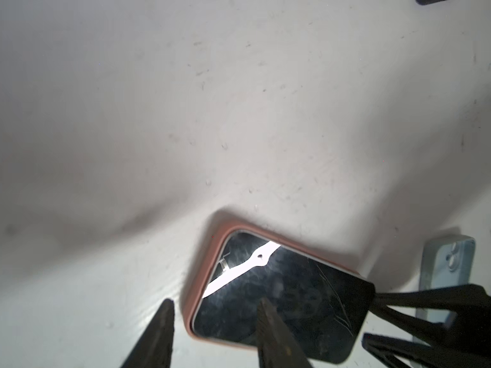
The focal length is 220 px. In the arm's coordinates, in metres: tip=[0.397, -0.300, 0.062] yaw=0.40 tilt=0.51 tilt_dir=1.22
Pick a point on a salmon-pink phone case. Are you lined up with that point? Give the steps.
Salmon-pink phone case: at (234, 224)
Spot straight below the gripper: (185, 263)
Gap right in the picture ≈ 0.032 m
Gap up in the picture ≈ 0.022 m
Picture right, in the arm's axes = (cos(yaw), sin(yaw)) = (cos(0.40), sin(0.40)) = (0.921, 0.389)
Picture up, in the arm's axes = (-sin(yaw), cos(yaw)) = (-0.389, 0.921)
Move = gap right · picture right + gap up · picture up = 0.032 · (0.921, 0.389) + 0.022 · (-0.389, 0.921) = (0.021, 0.033) m
New position = tip + move = (0.397, -0.300) + (0.021, 0.033) = (0.418, -0.267) m
Length of the move = √(0.021² + 0.033²) = 0.039 m
Lined up (within 0.02 m)? 0.039 ≥ 0.02, so no
